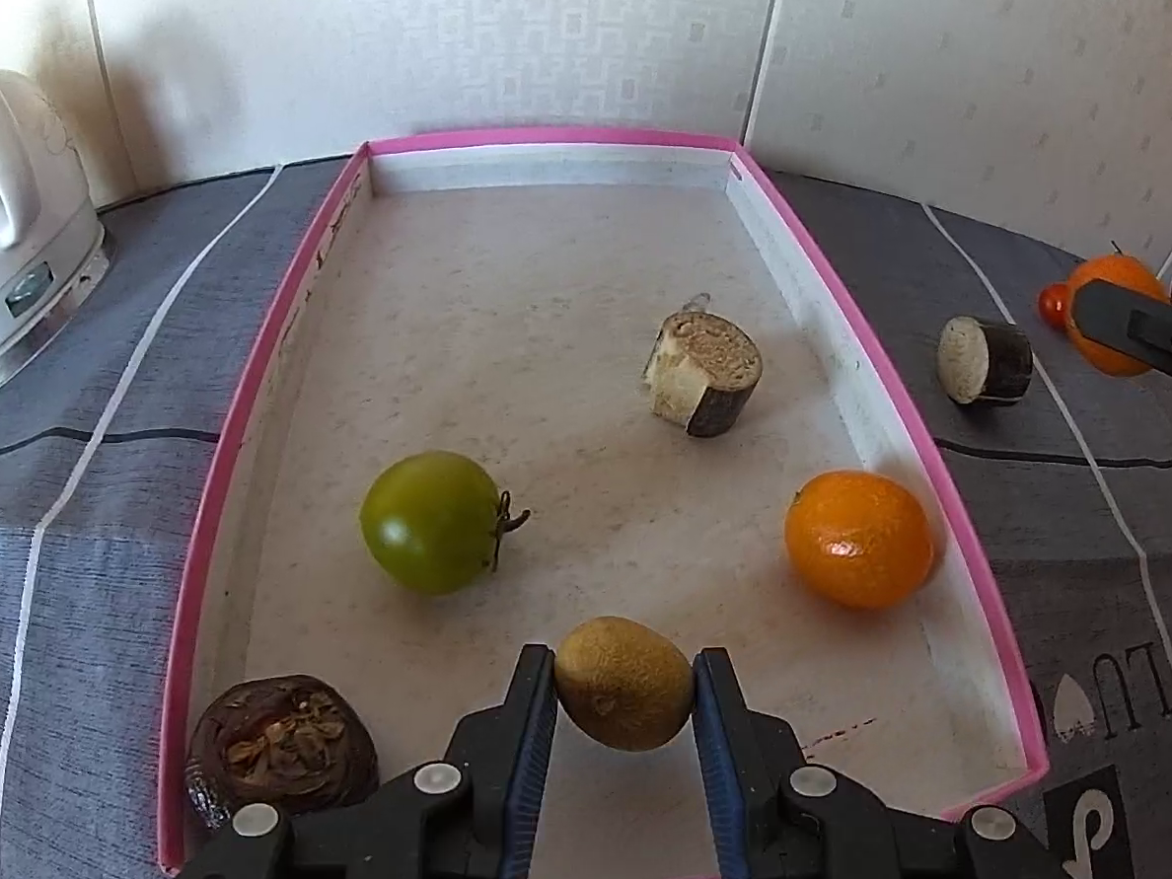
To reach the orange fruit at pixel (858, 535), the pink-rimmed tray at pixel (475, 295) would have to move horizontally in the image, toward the right.
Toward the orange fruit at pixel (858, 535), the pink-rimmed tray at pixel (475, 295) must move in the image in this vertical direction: down.
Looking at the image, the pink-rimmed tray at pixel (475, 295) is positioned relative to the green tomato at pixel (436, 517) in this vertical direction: up.
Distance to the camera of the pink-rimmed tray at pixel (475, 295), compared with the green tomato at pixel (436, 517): farther.
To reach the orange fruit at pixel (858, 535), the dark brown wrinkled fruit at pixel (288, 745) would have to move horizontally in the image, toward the right.
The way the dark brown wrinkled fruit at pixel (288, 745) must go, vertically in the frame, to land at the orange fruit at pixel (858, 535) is up.
